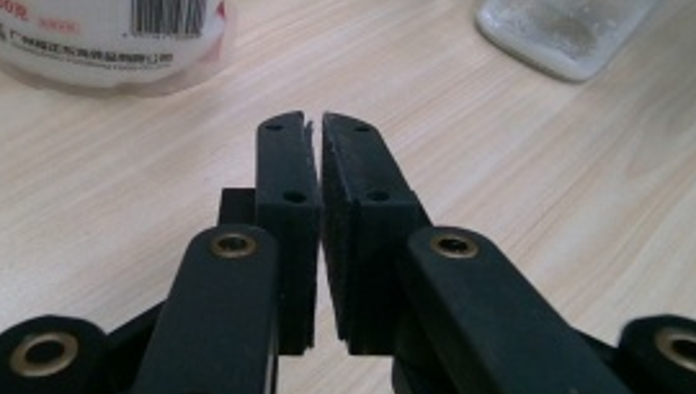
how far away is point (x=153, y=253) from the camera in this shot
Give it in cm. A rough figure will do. 18cm
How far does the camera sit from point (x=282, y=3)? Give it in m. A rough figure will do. 0.28m
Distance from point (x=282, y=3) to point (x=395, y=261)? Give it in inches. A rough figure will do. 9in
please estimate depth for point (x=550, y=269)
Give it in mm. 229mm
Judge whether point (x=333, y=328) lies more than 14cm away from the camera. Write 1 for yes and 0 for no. 1
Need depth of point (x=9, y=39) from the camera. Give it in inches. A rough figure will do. 7in
